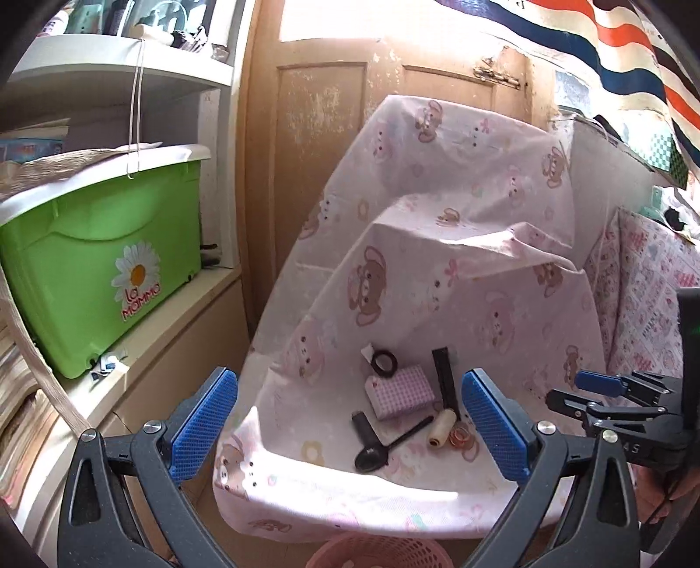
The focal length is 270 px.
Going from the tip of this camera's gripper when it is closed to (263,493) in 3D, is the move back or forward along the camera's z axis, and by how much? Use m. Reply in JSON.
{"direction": "forward", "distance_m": 0.068}

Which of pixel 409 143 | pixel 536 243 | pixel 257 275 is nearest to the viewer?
pixel 536 243

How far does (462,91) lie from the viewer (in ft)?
1.527

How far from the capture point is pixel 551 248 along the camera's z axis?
1.106 feet

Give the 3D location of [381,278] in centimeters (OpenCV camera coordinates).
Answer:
(4.0, -1.7, 33.1)

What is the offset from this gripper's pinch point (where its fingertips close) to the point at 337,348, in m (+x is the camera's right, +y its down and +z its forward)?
(-0.013, 0.036, 0.201)

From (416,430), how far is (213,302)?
451 millimetres

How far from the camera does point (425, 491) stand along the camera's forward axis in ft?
0.693

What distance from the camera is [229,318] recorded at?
58.7 cm

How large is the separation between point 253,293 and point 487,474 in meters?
0.779

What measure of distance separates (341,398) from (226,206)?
0.438 meters

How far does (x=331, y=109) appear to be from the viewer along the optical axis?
545 mm

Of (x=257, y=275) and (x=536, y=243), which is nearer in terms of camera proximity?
(x=536, y=243)

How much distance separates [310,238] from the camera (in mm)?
389

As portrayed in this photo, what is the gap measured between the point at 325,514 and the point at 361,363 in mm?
196

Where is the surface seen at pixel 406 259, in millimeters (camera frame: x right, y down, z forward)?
(68, -38, 308)

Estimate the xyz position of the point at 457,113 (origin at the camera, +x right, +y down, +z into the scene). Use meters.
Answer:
(0.207, -0.337, 0.396)

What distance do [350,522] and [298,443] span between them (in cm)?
10.7

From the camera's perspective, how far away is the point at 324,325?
319mm

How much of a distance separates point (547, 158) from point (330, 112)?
50.1 cm

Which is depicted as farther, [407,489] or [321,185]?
[321,185]

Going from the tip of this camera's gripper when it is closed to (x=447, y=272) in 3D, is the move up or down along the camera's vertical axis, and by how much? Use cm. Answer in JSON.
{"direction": "up", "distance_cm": 5.5}

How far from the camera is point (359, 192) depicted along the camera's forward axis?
16.42 inches

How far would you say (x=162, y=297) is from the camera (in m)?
0.411

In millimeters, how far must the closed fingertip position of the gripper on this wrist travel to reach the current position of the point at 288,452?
192

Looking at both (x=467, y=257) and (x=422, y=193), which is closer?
(x=467, y=257)

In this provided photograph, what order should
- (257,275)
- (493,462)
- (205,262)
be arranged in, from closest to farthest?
(493,462) < (205,262) < (257,275)
